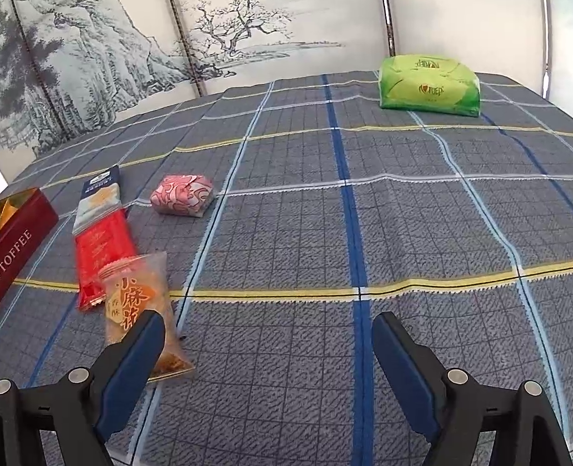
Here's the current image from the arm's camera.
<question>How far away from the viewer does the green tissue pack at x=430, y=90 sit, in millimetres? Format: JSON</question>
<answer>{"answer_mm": 305}</answer>
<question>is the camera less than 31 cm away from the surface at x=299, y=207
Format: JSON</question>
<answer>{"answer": true}</answer>
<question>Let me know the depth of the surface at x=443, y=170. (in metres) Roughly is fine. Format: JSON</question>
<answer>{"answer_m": 0.23}</answer>
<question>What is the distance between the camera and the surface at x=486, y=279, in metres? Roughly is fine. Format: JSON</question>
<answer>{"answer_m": 0.14}</answer>
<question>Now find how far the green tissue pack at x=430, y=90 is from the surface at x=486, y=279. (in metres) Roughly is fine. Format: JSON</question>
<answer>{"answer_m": 0.26}</answer>
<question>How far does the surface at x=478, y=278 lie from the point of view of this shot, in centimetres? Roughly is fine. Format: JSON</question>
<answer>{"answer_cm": 15}</answer>
